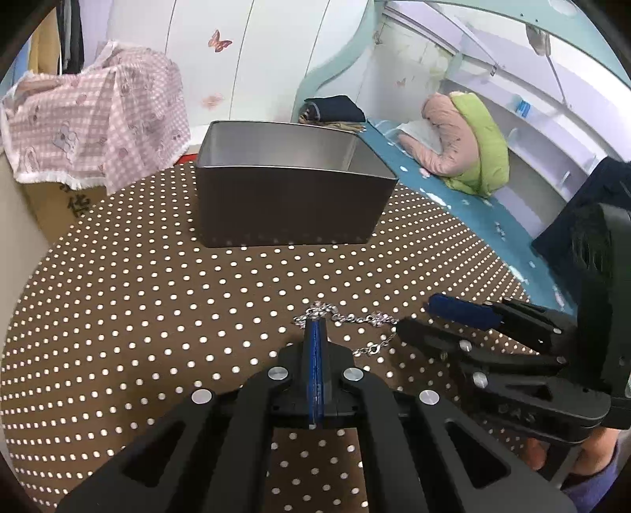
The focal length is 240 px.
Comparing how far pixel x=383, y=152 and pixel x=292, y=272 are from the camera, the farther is pixel x=383, y=152.
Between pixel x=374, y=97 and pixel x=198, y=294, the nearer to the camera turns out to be pixel x=198, y=294.
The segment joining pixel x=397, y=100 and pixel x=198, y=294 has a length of 1.89 metres.
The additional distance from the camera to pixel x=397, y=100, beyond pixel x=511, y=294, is 1.20 metres.
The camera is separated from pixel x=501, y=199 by 1.30 metres.
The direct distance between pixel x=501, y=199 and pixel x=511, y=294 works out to 1.58 metres.
